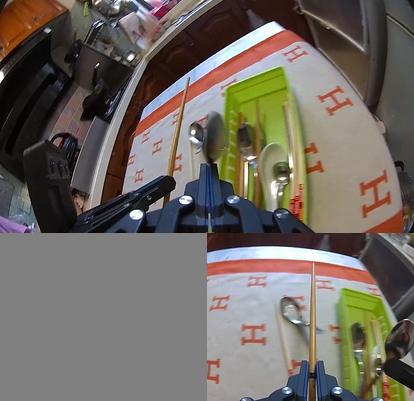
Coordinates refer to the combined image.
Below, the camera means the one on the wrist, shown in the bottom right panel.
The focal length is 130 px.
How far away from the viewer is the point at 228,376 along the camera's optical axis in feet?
0.566

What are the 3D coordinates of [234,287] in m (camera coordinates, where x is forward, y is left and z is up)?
(0.282, 0.183, 0.075)

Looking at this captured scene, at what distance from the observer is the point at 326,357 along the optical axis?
0.232 metres

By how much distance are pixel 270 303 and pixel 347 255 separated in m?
0.983

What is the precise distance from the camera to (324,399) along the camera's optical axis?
6.6cm

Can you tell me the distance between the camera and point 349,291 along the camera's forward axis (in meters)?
0.292

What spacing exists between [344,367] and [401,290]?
667 mm

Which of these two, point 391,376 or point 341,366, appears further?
point 341,366

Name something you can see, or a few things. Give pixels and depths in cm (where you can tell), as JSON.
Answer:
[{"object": "cloth", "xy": [229, 326], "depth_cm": 22.4}, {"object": "polished metal spoon", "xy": [292, 313], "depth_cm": 26.6}, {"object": "held spoon", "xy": [401, 339]}, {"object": "pale chopstick", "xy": [284, 339], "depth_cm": 23.4}, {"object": "green tray", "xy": [346, 344], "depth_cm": 21.8}, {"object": "brown chopstick", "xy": [312, 313]}]

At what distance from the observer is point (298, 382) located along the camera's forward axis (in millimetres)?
84

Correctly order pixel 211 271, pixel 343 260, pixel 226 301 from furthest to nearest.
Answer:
1. pixel 343 260
2. pixel 211 271
3. pixel 226 301

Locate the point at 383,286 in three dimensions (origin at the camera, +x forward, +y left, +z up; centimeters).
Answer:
(76.5, -47.6, 21.1)

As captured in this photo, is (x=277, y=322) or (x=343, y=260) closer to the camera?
(x=277, y=322)

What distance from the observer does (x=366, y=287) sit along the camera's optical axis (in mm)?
395

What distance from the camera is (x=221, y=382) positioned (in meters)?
0.162

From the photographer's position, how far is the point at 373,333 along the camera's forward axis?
0.936ft

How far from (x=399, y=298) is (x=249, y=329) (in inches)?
30.01

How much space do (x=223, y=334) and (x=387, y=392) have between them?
0.338 metres
